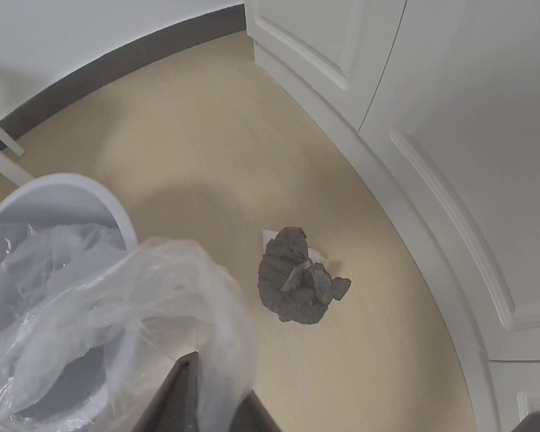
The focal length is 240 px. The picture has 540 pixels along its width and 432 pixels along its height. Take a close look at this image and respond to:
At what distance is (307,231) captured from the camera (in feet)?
1.358

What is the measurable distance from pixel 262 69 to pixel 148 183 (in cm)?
43.6

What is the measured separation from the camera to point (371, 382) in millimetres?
321

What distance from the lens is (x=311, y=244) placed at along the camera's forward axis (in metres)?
0.405

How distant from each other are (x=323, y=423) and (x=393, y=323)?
187mm

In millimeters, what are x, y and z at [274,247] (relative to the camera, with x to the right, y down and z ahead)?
(5, 34, 258)

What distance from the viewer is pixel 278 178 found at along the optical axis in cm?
45.6

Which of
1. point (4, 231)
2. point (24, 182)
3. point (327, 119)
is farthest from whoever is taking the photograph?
point (327, 119)

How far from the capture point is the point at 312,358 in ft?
1.083

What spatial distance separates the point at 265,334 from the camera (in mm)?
339

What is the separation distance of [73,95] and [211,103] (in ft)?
1.528

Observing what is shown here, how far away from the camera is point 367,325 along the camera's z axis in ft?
1.173

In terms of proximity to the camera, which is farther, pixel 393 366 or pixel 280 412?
pixel 393 366

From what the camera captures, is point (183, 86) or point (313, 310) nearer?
point (313, 310)

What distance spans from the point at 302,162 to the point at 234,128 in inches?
6.47

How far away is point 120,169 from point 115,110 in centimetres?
22.9

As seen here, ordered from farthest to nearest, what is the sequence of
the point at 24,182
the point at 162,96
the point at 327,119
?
1. the point at 162,96
2. the point at 327,119
3. the point at 24,182

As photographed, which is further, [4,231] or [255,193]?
[255,193]

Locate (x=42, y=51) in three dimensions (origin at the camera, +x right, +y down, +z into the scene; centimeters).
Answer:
(-56.8, -47.5, 37.9)

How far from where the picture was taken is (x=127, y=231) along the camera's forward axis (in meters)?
0.146

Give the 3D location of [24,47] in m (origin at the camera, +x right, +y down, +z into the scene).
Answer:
(-0.598, -0.478, 0.332)

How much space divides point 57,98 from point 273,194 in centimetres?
71.9

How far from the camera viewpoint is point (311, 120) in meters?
0.526
